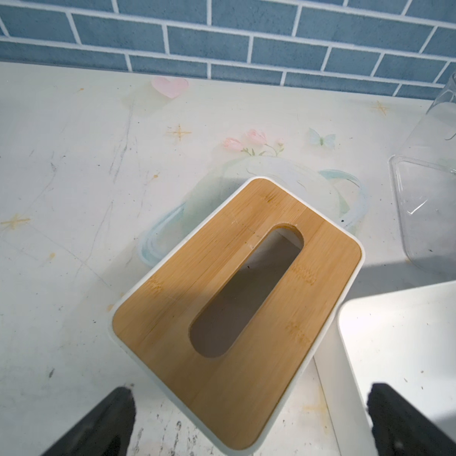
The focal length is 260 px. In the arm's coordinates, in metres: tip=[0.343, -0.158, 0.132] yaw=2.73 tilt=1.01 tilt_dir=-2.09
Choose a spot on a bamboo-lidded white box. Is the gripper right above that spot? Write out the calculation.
Bamboo-lidded white box: at (170, 315)
Going straight down, the gripper lands at: (233, 395)
Error right in the image ≈ -0.043 m
Error up in the image ≈ 0.043 m
Image right, in the arm's axes = (cos(yaw), sin(yaw)) = (cos(2.73), sin(2.73)) = (-0.916, 0.400)
Image up, in the arm's axes = (-sin(yaw), cos(yaw)) = (-0.400, -0.916)
Move = error right * image right + error up * image up = -0.043 * (-0.916, 0.400) + 0.043 * (-0.400, -0.916) = (0.022, -0.057) m
Target = tip + move = (0.343, -0.158) + (0.022, -0.057) = (0.365, -0.215) m
Distance to move = sqrt(0.022^2 + (-0.057)^2) = 0.061 m
Lined up (within 0.02 m)? 0.061 >= 0.02, so no
